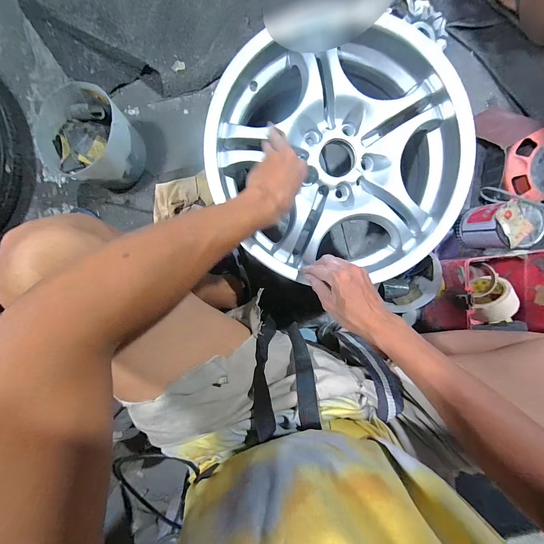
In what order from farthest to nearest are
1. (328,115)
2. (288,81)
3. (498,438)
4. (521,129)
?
(521,129)
(288,81)
(328,115)
(498,438)

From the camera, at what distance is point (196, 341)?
11.85 inches

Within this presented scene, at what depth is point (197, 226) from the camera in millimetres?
230

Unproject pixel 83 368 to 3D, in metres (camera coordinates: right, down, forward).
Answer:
(-0.107, 0.055, 0.145)

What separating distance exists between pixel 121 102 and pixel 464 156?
2.408ft

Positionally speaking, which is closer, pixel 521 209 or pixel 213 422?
pixel 213 422

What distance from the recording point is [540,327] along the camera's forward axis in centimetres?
58.9

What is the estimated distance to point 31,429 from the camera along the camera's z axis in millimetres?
111

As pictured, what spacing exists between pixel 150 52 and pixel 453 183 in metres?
0.71

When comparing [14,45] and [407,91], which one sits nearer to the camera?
[407,91]

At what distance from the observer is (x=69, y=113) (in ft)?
1.58

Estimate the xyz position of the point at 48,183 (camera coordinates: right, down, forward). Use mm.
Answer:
(-548, -216, 619)

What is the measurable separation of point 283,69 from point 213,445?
607mm

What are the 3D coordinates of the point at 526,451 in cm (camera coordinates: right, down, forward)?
(24.8, 17.5, 26.1)

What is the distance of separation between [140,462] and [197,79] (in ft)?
3.05

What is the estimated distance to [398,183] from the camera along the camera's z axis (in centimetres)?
46.9

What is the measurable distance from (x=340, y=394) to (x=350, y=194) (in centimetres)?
34.2

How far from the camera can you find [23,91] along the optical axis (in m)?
0.59

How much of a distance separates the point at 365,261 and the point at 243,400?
33.2 cm

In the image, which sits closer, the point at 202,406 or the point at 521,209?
the point at 202,406

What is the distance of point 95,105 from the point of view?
0.49 metres

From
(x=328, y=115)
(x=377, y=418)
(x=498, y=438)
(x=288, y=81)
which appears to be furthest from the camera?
(x=288, y=81)

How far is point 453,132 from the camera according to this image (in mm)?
467
